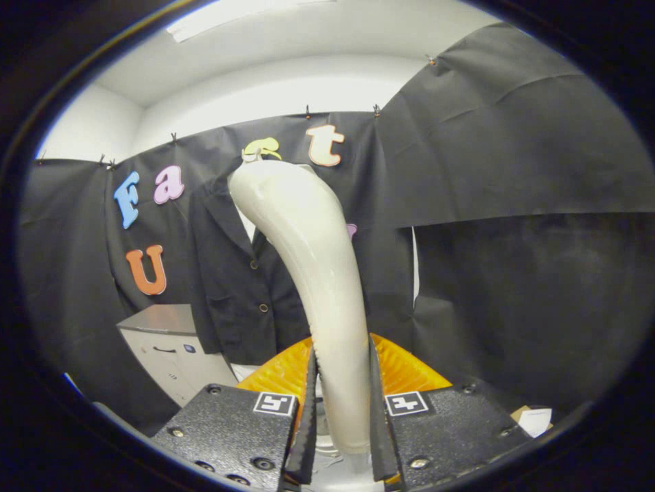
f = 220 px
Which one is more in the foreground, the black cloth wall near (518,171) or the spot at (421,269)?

Looks like the black cloth wall near (518,171).

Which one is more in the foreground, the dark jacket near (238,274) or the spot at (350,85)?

Looks like the dark jacket near (238,274).

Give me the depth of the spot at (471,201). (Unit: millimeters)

511 millimeters, roughly.

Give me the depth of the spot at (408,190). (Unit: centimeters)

83.7 centimeters from the camera.

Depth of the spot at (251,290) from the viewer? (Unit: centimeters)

Roughly 54.7 centimeters.

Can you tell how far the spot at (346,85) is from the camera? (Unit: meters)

The camera is 1.121 meters from the spot at (346,85).

